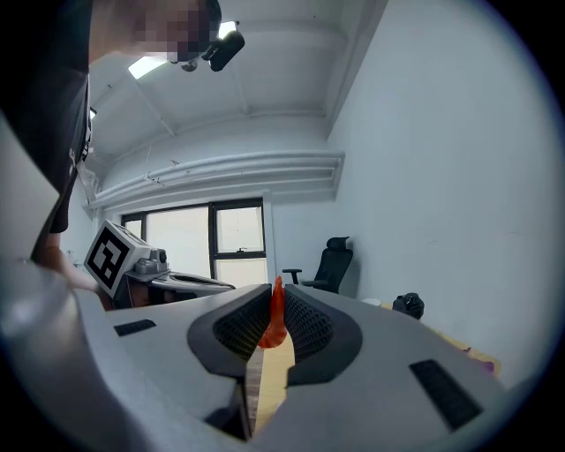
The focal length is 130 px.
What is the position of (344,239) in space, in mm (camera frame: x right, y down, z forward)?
(734, 202, 1380)

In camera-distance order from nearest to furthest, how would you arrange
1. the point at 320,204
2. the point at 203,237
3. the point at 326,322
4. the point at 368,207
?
the point at 326,322 < the point at 368,207 < the point at 320,204 < the point at 203,237

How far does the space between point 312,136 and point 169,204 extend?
103.88 inches

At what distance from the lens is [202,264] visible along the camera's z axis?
2052 millimetres

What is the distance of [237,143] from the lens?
72.79 inches

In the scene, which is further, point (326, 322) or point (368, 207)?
point (368, 207)

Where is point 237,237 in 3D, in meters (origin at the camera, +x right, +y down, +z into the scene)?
(-0.681, 0.270, 2.129)

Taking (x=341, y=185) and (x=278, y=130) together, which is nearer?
(x=341, y=185)

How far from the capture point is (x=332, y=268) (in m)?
1.413

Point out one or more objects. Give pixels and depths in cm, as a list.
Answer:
- shrimp (273, 318): 9.3 cm

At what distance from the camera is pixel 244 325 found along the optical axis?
6.6 centimetres

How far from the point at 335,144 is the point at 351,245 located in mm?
1344

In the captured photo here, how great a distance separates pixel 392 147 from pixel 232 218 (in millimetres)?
2195

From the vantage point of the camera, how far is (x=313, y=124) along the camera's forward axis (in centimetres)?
190.6

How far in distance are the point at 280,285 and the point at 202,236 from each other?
2.404 m

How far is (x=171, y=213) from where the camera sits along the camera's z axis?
7.153 feet

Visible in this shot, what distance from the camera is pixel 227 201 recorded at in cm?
212.2

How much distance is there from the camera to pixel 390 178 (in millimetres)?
793
